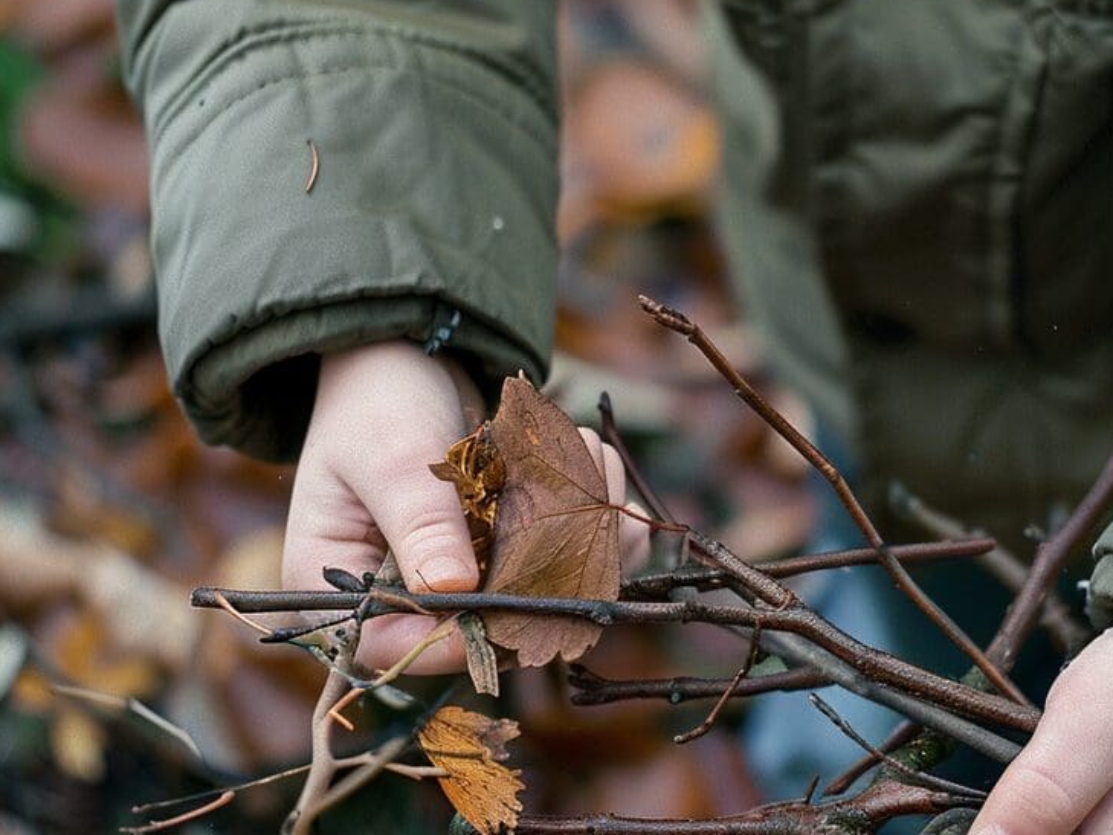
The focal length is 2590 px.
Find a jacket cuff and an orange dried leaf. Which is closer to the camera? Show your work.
Jacket cuff: pixel (347, 220), depth ≈ 62.8 cm
Orange dried leaf: pixel (548, 527), depth ≈ 55.0 cm
Comparison: 55.0 < 62.8
Closer to the camera: orange dried leaf
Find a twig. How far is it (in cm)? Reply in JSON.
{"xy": [681, 611], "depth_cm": 54.7}
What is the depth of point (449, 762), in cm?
54.8
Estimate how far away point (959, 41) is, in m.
0.707
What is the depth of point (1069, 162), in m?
0.710
